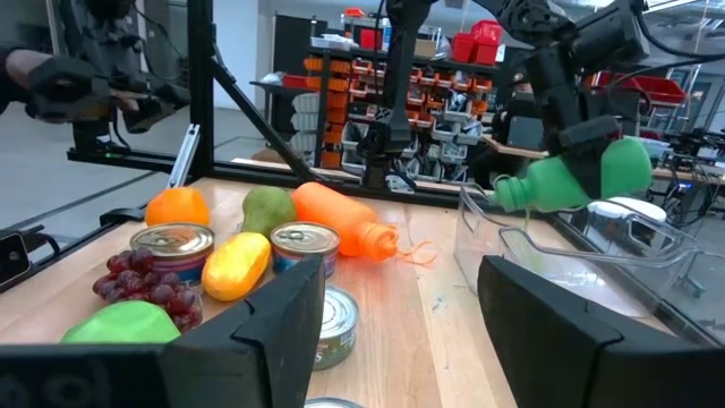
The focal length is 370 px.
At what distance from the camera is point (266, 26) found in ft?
15.36

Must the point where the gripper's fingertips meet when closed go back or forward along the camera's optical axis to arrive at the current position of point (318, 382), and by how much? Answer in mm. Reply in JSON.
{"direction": "forward", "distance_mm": 188}

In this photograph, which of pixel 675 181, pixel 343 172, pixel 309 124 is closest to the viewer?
pixel 343 172

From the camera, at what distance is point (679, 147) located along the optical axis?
8.730 feet

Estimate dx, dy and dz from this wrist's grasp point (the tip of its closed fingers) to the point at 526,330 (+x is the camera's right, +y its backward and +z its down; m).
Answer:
(0.024, 0.030, 0.008)

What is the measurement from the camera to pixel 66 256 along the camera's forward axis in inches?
16.92

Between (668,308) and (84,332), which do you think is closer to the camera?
(84,332)

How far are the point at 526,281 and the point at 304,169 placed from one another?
0.71 meters

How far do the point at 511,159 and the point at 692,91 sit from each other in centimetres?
191.2

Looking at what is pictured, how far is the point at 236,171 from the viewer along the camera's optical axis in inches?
30.81

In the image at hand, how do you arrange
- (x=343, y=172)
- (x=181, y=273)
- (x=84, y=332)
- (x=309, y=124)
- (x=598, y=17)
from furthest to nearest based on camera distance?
(x=309, y=124)
(x=343, y=172)
(x=598, y=17)
(x=181, y=273)
(x=84, y=332)

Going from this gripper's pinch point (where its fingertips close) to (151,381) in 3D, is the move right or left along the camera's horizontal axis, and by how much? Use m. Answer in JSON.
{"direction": "left", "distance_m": 0.032}

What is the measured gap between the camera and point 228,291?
0.36 metres

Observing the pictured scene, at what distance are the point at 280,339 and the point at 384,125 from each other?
26.03 inches

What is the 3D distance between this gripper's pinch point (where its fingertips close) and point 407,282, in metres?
0.36

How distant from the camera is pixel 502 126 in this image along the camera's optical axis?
7.931ft

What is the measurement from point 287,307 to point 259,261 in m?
0.35

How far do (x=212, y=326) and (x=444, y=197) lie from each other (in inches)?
29.31

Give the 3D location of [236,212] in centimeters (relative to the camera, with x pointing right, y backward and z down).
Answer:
(-21.3, -61.3, 0.9)

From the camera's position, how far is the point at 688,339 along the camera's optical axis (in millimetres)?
415

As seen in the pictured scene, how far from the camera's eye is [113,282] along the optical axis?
33.8 cm

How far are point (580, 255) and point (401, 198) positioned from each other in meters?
0.41

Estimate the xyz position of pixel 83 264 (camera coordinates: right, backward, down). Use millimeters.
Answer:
(-321, -417, 66)

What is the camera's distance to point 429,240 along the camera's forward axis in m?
0.59

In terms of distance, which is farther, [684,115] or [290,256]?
[684,115]

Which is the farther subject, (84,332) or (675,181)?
(675,181)

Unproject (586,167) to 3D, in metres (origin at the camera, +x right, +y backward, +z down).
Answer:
(0.240, -0.396, -0.043)
